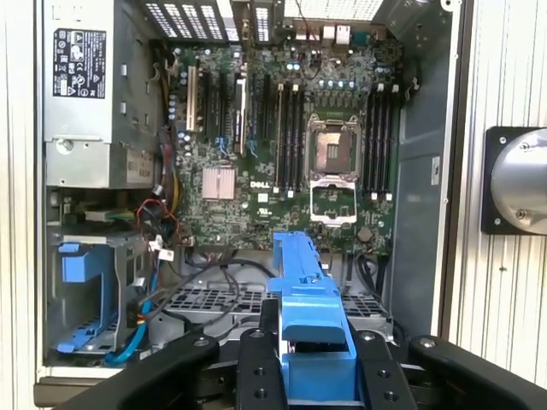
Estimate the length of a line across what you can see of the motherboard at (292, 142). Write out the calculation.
True size ≈ 30.9 cm
Opposite edges: (177, 138), (395, 147)
Apparent size = √((395 − 177)² + (147 − 138)²) = 218 px
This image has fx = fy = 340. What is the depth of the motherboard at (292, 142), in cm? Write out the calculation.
Distance from the camera = focal length × true size ÷ apparent size = 340 × 30.9 ÷ 218 = 48.2 cm
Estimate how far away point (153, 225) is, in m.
0.437
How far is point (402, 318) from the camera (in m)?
0.444
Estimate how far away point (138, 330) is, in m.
0.370
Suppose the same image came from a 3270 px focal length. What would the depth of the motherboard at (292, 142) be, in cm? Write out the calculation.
Distance from the camera = focal length × true size ÷ apparent size = 3270 × 30.9 ÷ 218 = 463.5 cm
